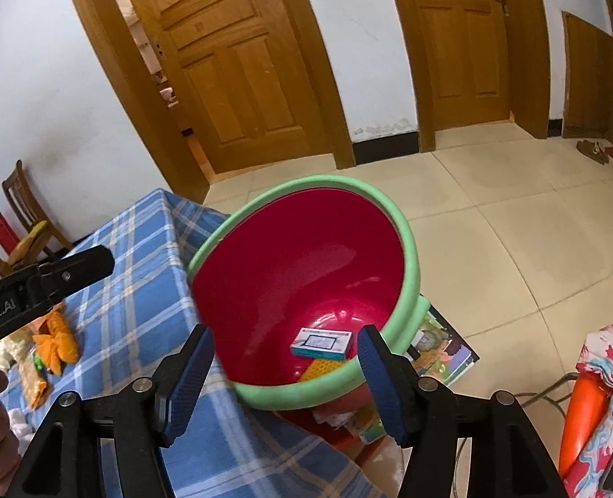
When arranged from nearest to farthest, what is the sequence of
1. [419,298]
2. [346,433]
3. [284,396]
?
1. [284,396]
2. [419,298]
3. [346,433]

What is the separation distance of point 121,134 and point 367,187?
1420 mm

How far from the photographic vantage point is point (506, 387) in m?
0.506

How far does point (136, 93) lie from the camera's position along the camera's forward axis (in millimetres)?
1004

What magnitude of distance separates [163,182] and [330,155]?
3.097ft

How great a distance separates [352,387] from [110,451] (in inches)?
7.64

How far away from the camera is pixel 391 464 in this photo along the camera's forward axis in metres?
0.432

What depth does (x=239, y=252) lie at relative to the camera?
0.350 metres

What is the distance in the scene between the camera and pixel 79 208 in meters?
1.381

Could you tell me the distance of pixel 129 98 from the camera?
0.990 metres

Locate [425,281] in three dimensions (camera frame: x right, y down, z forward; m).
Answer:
(0.372, 0.098, 0.805)

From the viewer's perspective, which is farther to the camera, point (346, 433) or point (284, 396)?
point (346, 433)

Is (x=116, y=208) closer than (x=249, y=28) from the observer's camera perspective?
No

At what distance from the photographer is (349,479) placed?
0.558 ft

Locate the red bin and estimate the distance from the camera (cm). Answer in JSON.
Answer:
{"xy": [307, 273], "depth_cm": 41.7}

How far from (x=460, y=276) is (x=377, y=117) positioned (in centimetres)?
82.6

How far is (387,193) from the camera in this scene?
115.3 cm

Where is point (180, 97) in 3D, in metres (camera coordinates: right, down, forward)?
(-0.731, -0.913, 1.354)
